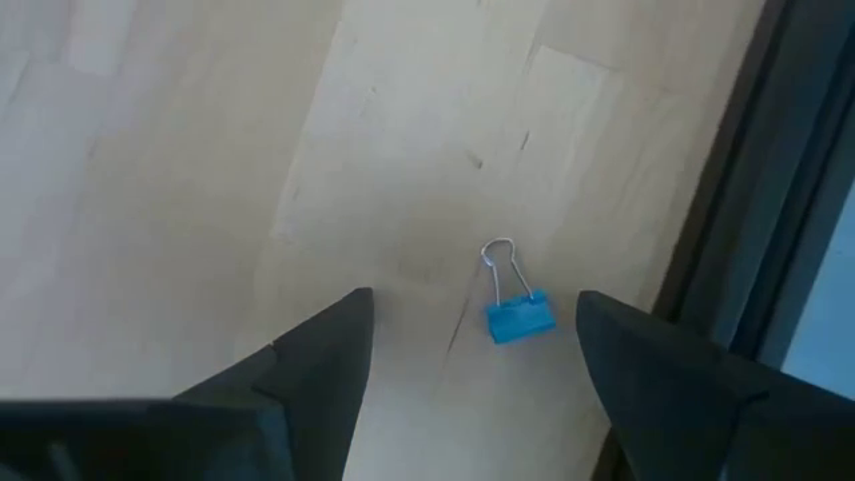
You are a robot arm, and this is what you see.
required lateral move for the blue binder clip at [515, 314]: right
